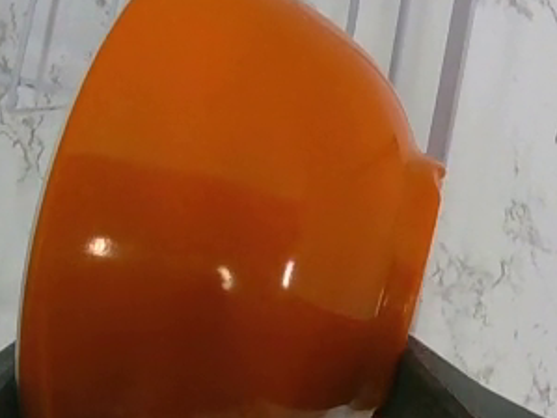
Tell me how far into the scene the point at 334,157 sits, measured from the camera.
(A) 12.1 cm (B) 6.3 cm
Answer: (A)
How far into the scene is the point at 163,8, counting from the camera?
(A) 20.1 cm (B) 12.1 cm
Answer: (B)
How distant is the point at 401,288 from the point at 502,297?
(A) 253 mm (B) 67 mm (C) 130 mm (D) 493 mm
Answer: (A)
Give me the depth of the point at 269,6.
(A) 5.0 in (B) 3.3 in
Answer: (A)
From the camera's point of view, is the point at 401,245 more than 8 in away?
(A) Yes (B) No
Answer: (B)
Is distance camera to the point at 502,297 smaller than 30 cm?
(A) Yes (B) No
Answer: (B)
